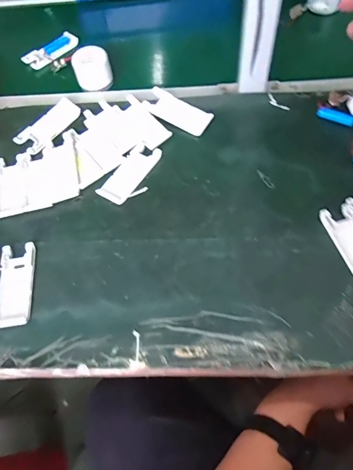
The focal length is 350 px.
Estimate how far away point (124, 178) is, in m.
0.501
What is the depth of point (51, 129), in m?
0.545
